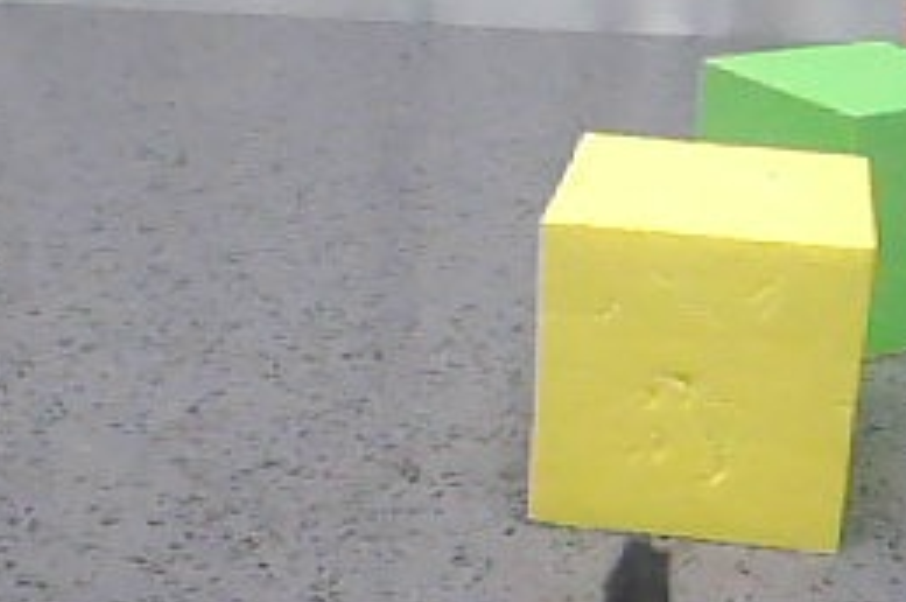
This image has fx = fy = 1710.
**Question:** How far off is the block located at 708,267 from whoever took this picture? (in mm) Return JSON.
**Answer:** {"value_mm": 307}

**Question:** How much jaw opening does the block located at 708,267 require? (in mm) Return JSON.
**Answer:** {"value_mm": 59}

